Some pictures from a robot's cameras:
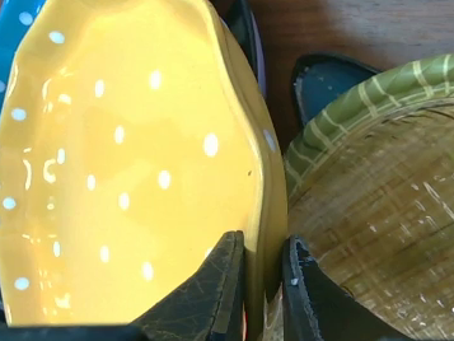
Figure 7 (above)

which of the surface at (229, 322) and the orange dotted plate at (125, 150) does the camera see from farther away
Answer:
The orange dotted plate at (125, 150)
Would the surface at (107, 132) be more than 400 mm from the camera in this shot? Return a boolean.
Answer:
False
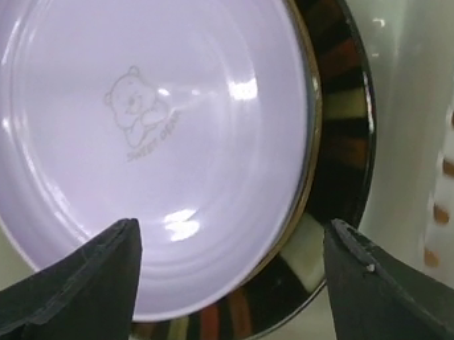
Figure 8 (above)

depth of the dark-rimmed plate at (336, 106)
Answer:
214 mm
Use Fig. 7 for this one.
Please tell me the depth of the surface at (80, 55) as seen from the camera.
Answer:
229 mm
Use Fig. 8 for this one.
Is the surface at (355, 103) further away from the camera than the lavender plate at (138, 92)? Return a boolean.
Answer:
False
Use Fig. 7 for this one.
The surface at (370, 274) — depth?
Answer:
194 mm
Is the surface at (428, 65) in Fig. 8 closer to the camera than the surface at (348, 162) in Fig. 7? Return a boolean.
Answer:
False
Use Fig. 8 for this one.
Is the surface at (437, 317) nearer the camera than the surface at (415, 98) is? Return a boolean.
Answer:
True
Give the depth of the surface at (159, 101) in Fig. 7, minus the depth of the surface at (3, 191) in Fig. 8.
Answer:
-101 mm
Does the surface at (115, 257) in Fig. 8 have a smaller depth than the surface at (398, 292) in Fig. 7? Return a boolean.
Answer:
True
